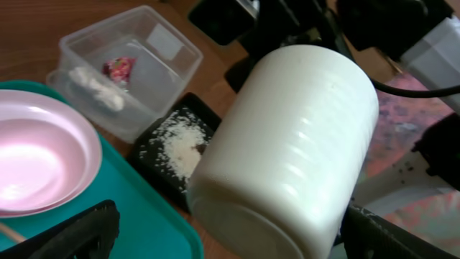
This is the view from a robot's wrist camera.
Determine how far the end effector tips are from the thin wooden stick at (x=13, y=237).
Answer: approximately 30.7 centimetres
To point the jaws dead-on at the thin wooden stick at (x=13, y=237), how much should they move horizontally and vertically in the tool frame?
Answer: 24.4 centimetres to the left / 15.1 centimetres down
